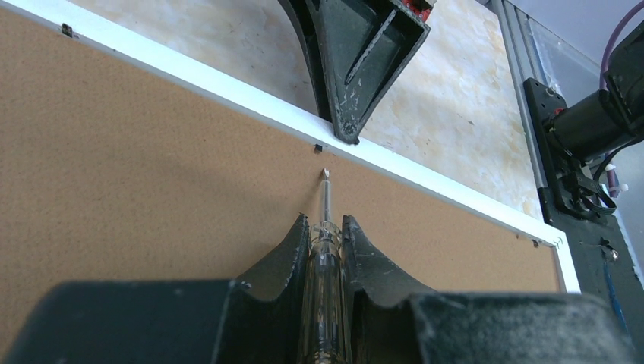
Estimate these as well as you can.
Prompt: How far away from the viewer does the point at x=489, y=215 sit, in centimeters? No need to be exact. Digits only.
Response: 24

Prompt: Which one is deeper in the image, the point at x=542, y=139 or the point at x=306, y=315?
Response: point at x=542, y=139

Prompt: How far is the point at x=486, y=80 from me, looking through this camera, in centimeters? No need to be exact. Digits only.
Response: 39

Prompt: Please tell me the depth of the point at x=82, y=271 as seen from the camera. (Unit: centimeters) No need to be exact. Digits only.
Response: 13

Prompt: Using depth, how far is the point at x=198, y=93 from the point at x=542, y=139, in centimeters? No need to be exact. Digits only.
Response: 37

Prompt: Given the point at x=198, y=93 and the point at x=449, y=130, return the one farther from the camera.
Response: point at x=449, y=130

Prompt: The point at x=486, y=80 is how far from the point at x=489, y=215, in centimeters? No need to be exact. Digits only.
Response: 22

